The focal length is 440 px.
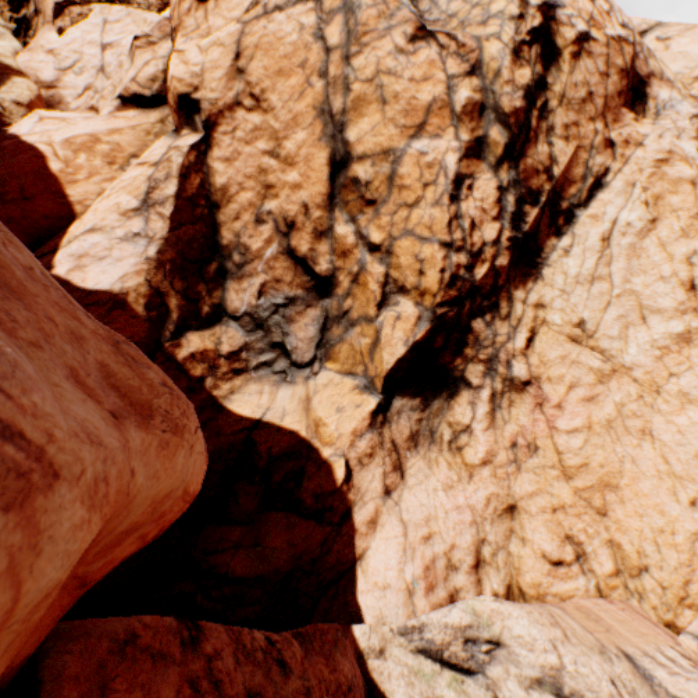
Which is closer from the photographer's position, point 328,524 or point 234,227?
point 328,524

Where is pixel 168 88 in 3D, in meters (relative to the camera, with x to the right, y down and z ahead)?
(-7.32, -10.64, 18.12)

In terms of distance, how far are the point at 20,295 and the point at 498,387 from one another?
47.3 ft

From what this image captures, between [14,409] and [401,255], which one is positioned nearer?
[14,409]

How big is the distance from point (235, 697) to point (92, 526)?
229 inches

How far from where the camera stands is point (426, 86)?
1477cm

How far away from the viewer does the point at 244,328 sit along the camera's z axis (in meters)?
18.2

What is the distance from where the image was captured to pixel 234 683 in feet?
26.7

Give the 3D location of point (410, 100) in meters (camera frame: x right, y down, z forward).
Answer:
(2.10, -8.40, 14.86)

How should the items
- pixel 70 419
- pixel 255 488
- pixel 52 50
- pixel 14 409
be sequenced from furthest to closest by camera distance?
pixel 52 50 > pixel 255 488 > pixel 70 419 > pixel 14 409

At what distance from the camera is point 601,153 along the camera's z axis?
16.8 m

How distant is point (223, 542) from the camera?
1296 cm

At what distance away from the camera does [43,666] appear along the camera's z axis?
24.6ft

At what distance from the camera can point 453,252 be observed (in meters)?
14.7

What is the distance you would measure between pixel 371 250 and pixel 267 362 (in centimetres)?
629

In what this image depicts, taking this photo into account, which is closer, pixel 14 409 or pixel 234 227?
pixel 14 409

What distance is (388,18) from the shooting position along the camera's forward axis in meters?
14.8

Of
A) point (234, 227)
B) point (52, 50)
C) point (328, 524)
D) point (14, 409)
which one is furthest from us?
point (52, 50)

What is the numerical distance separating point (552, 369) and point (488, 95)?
9842mm

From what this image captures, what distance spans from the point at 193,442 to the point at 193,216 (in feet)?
37.9

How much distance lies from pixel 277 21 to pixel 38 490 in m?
18.4

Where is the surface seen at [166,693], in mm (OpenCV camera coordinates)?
(-3031, 5710, 7562)

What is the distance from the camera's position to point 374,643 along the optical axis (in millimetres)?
11056
